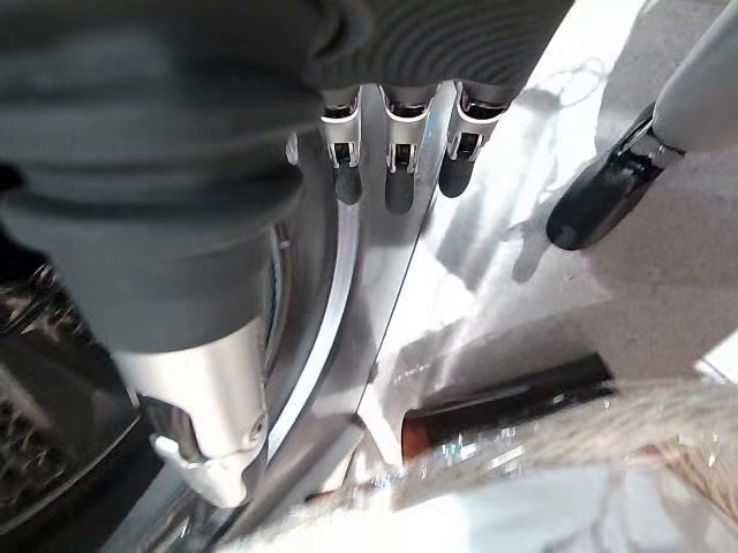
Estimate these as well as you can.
Out of the point at (400, 183) and the point at (640, 212), closest to the camera is the point at (400, 183).
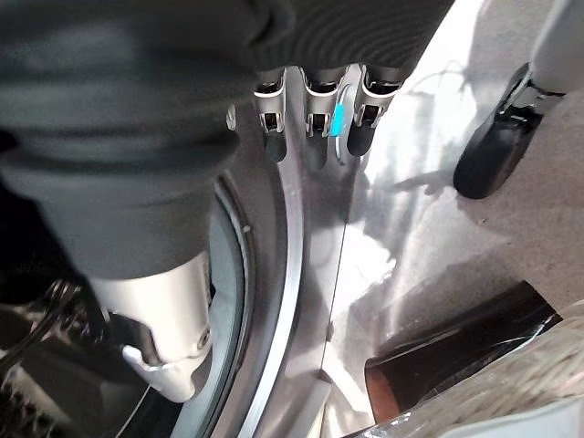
Out of the point at (203, 349) and the point at (115, 198), closest to the camera is the point at (115, 198).
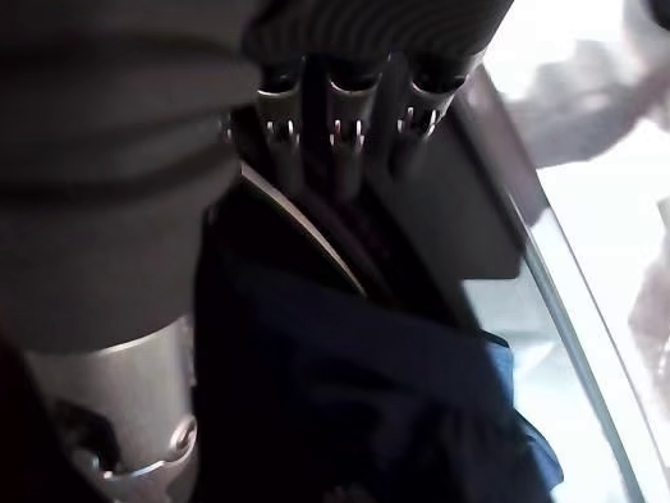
Out of the point at (336, 158) and the point at (336, 88), closest to the camera is the point at (336, 88).
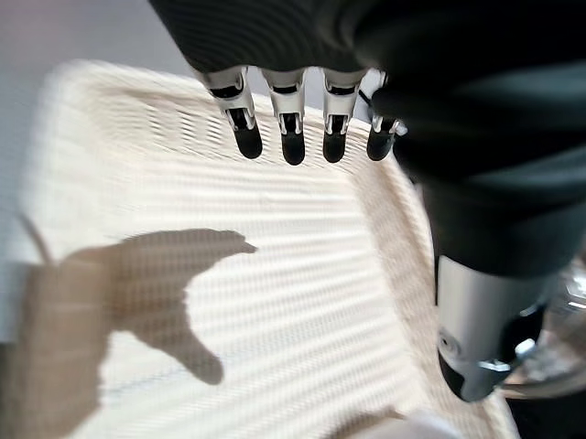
Out of the point at (450, 270) and the point at (364, 163), closest to the camera is the point at (450, 270).
